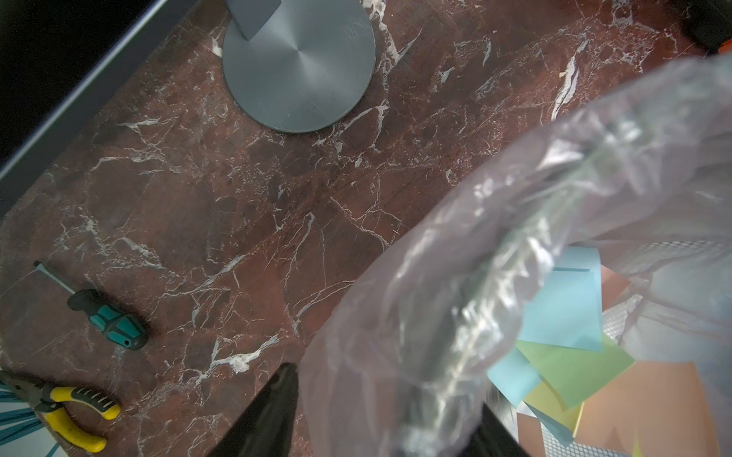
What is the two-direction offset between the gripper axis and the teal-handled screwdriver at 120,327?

You'd move 11.2 in left and 5.7 in down.

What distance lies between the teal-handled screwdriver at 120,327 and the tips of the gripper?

The gap is 14.0 in.

